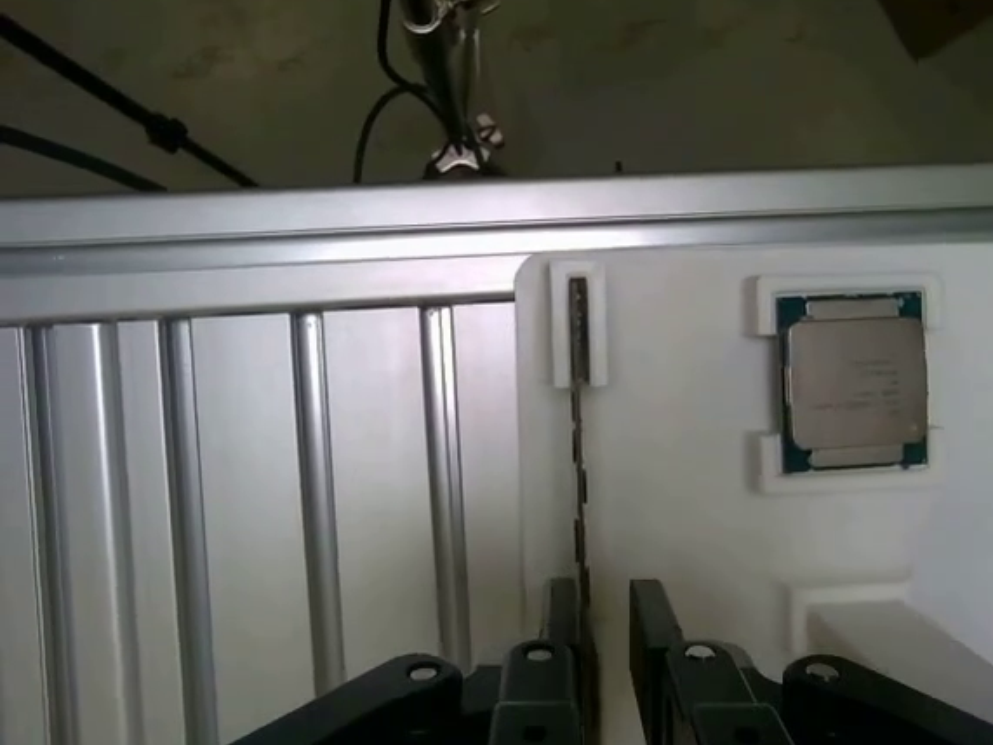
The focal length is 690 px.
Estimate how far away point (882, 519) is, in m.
0.21
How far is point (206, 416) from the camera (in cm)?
20.9
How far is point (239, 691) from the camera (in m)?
0.21
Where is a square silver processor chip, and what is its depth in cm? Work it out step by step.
Pixel: (856, 354)
Endpoints: (853, 298), (858, 465)
Size in pixels = √((858 - 853)² + (465 - 298)²) = 167 px
Actual size ≈ 5.0 cm
Depth = focal length × actual size / size in pixels = 690 × 5.0 / 167 = 20.7 cm
